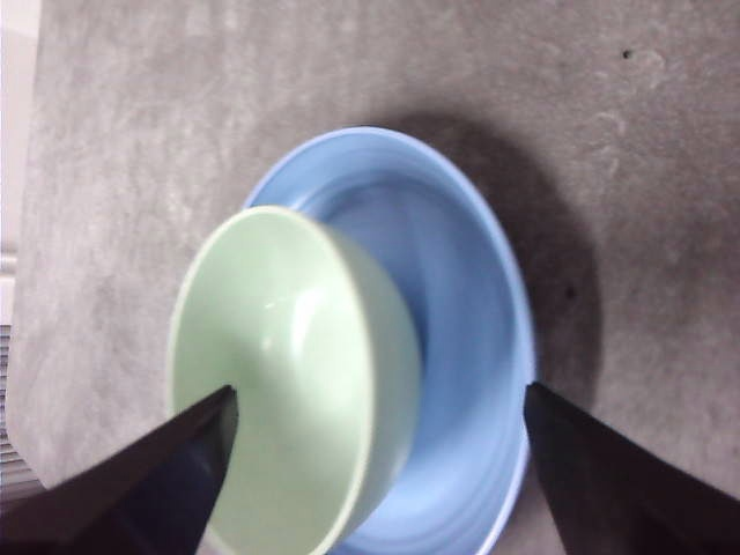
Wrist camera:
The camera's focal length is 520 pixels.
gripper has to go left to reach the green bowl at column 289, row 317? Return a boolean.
True
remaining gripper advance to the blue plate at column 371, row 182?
13.2 centimeters.
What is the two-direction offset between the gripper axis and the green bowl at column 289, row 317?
Left: 4.5 centimeters; down: 4.1 centimeters.
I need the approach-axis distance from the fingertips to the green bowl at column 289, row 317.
13.1 centimeters.
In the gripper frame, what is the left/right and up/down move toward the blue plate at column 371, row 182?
Left: 0.4 centimeters; up: 2.6 centimeters.
